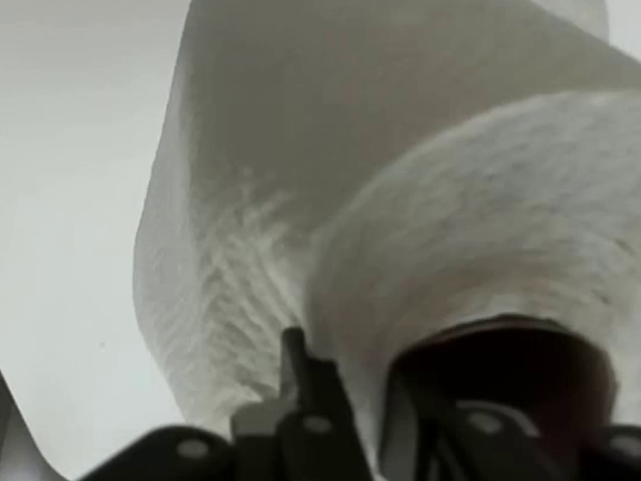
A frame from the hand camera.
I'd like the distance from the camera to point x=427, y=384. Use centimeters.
14.6 centimeters
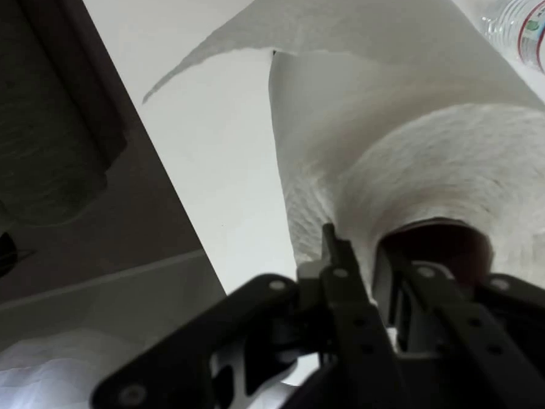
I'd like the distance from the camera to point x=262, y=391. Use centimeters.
11.8 centimeters
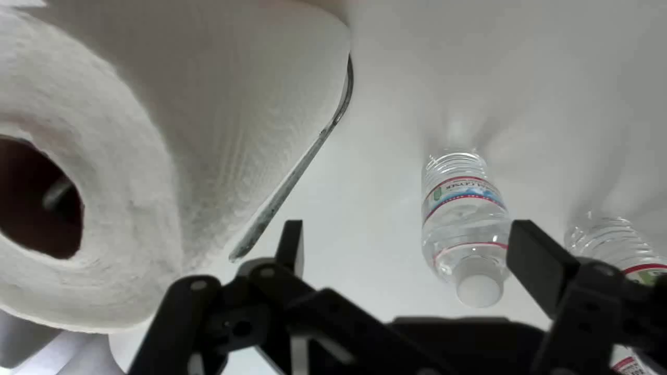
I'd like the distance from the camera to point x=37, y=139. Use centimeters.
11.6 centimeters
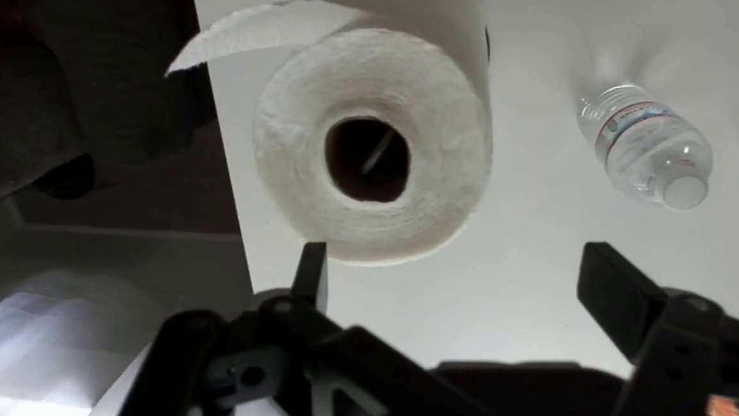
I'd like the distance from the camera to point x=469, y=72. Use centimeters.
21.0 centimeters
